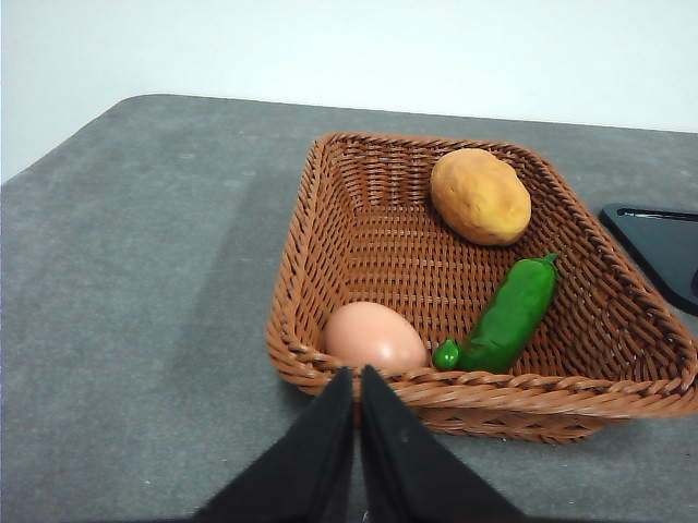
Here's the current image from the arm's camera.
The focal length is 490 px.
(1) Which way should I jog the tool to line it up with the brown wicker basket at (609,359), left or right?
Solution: Right.
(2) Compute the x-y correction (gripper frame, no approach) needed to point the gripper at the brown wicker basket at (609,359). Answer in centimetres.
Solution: It's 13.1cm right and 6.8cm down.
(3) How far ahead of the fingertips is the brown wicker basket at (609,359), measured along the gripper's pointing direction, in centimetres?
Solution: 12.2cm or so.
